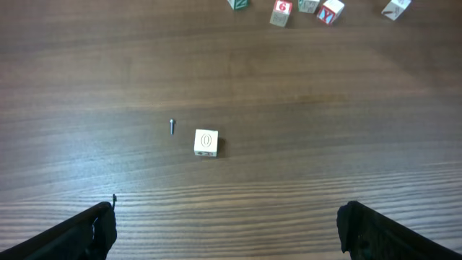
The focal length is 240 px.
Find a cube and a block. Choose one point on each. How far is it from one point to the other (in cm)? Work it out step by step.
Cube: pixel (325, 14), depth ≈ 43.5 cm
Block: pixel (206, 140), depth ≈ 31.6 cm
Offset in the image plane ≈ 31.2 cm
Depth offset = 43.5 - 31.6 = 11.9 cm
Distance = sqrt(offset in the image plane^2 + depth offset^2) = sqrt(31.2^2 + 11.9^2) = 33.4 cm
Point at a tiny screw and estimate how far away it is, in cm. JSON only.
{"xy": [172, 120], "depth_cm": 34.9}
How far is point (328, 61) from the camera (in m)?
0.415
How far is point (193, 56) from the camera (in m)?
0.397
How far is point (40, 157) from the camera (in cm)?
32.1
